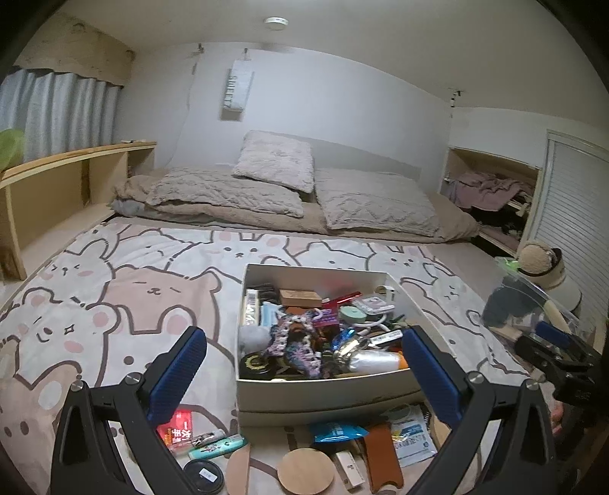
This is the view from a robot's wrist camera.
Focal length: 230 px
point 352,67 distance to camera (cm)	101
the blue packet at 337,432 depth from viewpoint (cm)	23
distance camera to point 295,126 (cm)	116
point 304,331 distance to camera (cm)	30
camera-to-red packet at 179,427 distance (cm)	22
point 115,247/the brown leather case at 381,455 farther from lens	point 115,247
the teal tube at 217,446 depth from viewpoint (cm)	21
